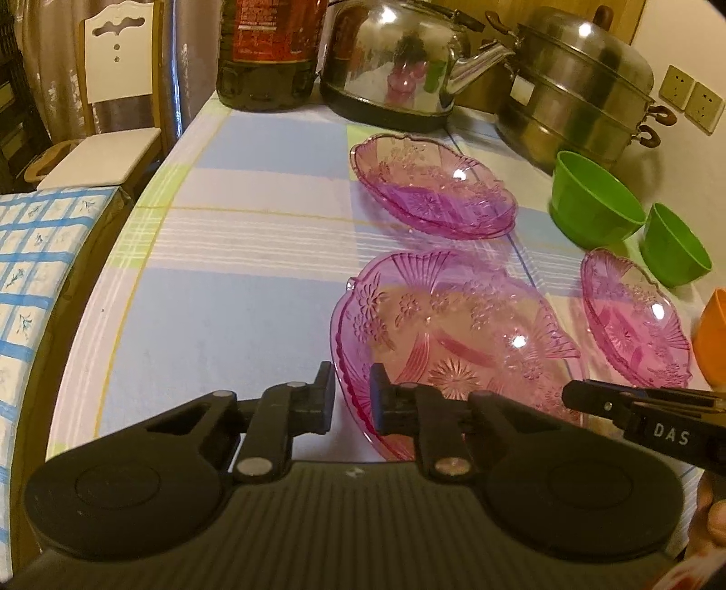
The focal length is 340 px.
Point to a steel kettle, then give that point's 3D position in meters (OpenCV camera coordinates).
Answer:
(395, 59), at (0.059, -0.325, 0.402)

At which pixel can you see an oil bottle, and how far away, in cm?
[268,50], 37.0 cm

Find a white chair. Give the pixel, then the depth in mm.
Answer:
[110,157], 888 mm

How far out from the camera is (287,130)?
16.54 inches

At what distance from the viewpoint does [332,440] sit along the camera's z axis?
18.6cm

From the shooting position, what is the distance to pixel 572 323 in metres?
0.284

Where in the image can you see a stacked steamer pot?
[580,90]

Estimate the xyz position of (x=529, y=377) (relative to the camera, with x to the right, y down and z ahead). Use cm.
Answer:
(11.9, 6.1, 20.2)

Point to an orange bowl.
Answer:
(710, 336)

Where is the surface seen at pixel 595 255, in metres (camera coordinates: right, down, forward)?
(0.255, -0.034, 0.291)

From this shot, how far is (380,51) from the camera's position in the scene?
0.395 meters

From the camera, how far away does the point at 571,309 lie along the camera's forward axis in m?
0.297

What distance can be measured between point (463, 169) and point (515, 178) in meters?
0.129

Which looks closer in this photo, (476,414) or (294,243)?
(476,414)

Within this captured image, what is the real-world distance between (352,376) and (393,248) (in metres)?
0.166

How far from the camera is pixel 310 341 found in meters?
0.229

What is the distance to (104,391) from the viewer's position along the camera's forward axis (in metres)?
0.171

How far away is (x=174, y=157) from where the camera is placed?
0.342 meters

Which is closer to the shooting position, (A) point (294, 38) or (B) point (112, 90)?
(A) point (294, 38)

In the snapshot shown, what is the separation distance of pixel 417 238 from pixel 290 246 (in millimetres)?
122

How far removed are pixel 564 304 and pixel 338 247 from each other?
23.6 centimetres

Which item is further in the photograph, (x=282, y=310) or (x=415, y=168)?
(x=415, y=168)
